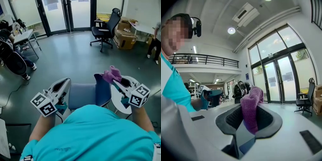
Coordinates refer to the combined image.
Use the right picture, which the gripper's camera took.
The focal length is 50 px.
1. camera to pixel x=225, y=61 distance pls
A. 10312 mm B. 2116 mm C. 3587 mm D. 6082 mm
C
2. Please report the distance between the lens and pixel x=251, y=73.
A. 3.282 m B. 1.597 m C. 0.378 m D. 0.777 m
A
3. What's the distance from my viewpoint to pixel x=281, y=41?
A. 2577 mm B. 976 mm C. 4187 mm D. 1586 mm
D
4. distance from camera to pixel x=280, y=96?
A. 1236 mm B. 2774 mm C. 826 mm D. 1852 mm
D
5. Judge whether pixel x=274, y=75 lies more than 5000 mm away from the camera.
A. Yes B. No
B
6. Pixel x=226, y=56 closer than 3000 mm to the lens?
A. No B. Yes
A
